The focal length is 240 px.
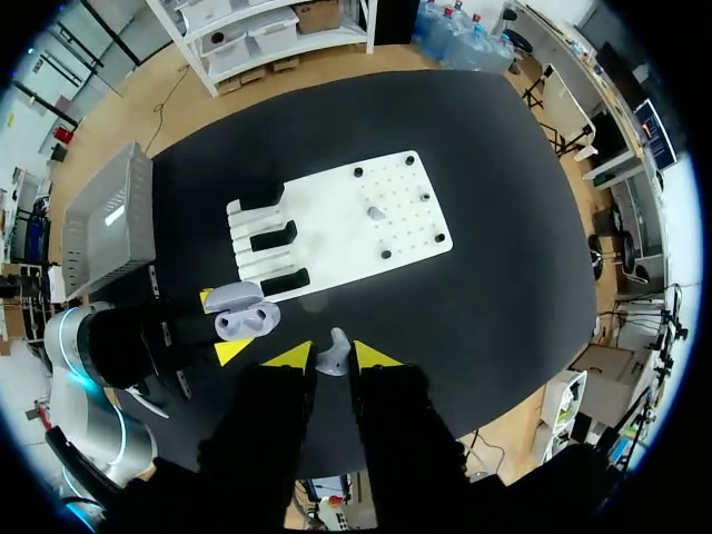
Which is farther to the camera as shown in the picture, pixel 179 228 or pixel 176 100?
pixel 176 100

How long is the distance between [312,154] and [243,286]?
24.8 cm

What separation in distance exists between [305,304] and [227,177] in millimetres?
232

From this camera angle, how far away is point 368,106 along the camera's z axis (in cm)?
33.1

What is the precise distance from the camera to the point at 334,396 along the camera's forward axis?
0.296 meters

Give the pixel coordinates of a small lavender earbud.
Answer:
[332,358]

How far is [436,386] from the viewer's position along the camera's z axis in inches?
11.52

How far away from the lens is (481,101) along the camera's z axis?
331 millimetres

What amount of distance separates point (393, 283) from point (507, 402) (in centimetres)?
32.1

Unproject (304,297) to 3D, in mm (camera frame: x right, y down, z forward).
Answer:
(-50, 51, 309)

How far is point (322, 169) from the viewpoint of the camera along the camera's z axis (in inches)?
12.68

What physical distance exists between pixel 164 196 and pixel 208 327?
25.0 cm

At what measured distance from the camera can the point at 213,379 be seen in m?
0.298

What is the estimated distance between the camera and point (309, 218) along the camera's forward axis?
0.310 metres

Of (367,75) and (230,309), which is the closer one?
(230,309)

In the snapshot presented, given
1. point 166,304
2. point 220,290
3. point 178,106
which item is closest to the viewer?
point 220,290

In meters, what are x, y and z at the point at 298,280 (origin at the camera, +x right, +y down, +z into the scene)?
(-0.052, 0.026, 0.282)

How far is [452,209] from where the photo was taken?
0.313 meters
